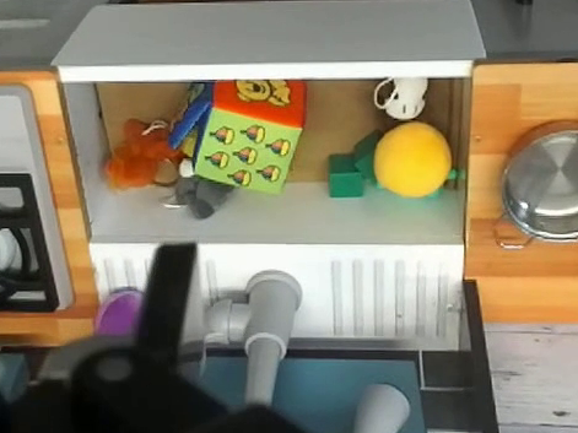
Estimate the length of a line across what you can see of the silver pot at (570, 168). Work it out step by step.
Actual size ≈ 10.1 cm
Edges: (561, 124), (576, 240)
Size in the image = √((576 - 561)² + (240 - 124)²) = 117 px
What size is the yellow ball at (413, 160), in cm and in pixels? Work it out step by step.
Actual size ≈ 6.8 cm
Edges: (378, 142), (447, 177)
Size in the image = √((447 - 378)² + (177 - 142)²) = 77 px
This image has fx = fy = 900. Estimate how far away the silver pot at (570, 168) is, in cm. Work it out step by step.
Distance from the camera = focal length × actual size / size in the image = 900 × 10.1 / 117 = 77.7 cm
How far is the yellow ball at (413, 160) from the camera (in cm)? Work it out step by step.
Distance from the camera = focal length × actual size / size in the image = 900 × 6.8 / 77 = 79.5 cm
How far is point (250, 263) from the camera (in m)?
0.817
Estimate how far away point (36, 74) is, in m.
0.747
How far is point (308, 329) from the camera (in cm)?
84.4
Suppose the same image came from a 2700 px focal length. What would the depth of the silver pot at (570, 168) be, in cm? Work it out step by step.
Distance from the camera = focal length × actual size / size in the image = 2700 × 10.1 / 117 = 233.1 cm
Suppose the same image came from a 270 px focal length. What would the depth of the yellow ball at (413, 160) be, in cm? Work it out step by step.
Distance from the camera = focal length × actual size / size in the image = 270 × 6.8 / 77 = 23.8 cm
